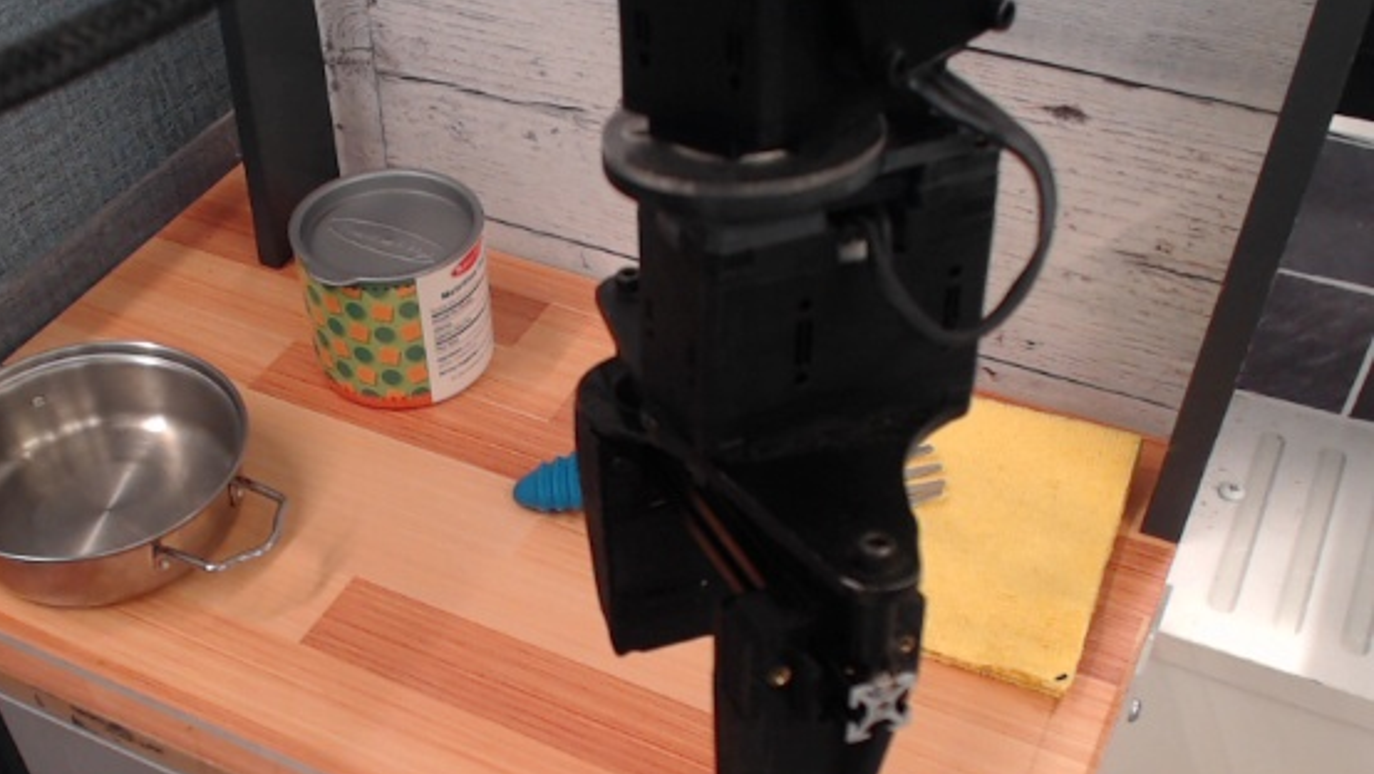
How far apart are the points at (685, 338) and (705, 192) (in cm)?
3.0
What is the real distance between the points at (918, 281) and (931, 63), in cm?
3.1
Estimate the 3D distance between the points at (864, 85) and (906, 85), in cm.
1.1
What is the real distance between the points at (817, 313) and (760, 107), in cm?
3.5
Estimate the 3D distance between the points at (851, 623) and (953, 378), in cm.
4.8
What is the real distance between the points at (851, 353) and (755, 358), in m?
0.016
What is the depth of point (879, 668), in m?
0.213
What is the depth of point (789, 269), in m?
0.214
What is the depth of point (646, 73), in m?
0.207
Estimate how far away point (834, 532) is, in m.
0.209
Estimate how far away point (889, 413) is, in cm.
23.2
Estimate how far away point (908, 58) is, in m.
0.199
